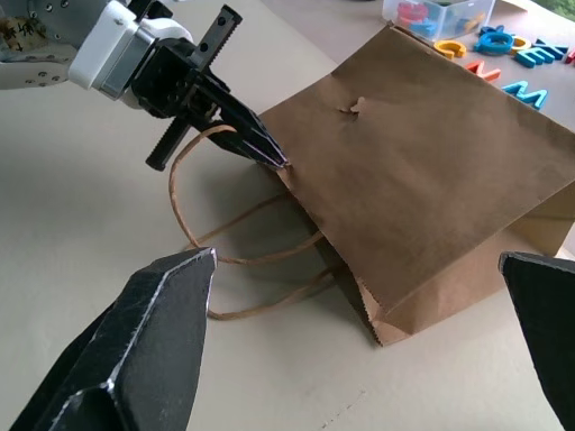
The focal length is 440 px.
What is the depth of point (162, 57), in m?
0.263
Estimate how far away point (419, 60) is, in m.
0.329
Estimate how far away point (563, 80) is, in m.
0.547
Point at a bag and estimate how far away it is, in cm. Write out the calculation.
Position in the image: (423, 171)
Opposite edges: (324, 234), (525, 105)
Apparent size = sqrt((525 - 324)^2 + (234 - 105)^2) = 239 px
Physical size: about 15.0 cm
Depth = focal length * physical size / apparent size = 440 * 15.0 / 239 = 27.6 cm
